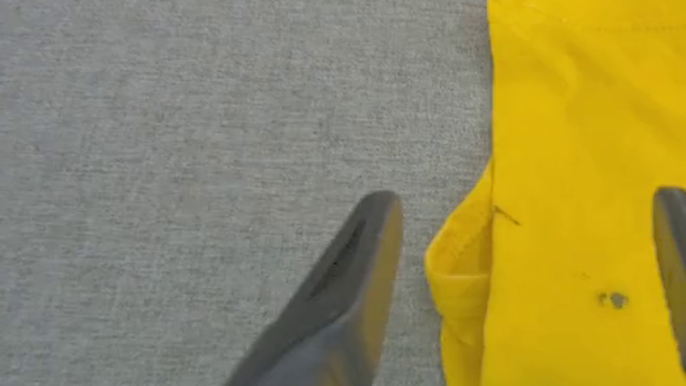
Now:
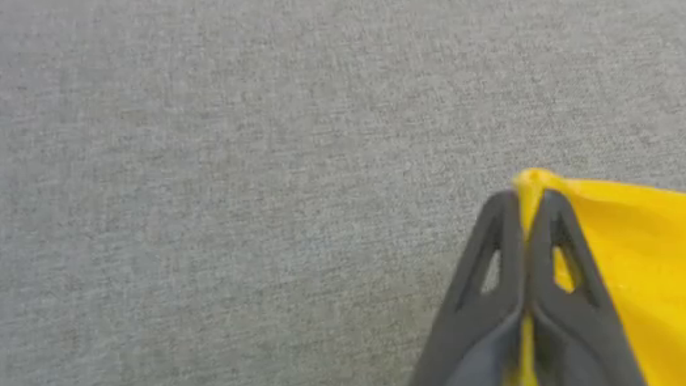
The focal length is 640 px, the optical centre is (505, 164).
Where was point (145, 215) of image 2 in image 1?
out of view
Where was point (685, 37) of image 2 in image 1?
out of view
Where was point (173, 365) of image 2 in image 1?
out of view
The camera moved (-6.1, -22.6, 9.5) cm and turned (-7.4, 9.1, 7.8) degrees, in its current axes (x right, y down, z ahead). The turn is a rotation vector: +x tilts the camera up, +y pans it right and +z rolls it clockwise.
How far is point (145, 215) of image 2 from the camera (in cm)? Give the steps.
Same point in image 1: out of view, so can't triangulate
Estimated depth ≈ 16.2 cm
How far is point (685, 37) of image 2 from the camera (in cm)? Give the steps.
Same point in image 1: out of view, so can't triangulate
Estimated depth ≈ 22.2 cm
